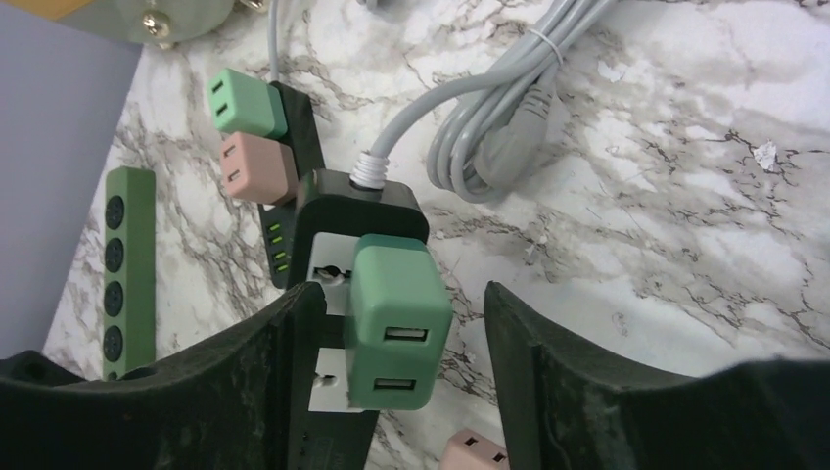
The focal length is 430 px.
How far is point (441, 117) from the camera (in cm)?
28.5
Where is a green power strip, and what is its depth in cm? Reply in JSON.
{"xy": [128, 342], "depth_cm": 41.7}
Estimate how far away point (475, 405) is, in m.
0.26
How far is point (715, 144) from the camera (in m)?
0.21
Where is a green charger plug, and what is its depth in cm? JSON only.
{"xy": [398, 313], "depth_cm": 13.2}
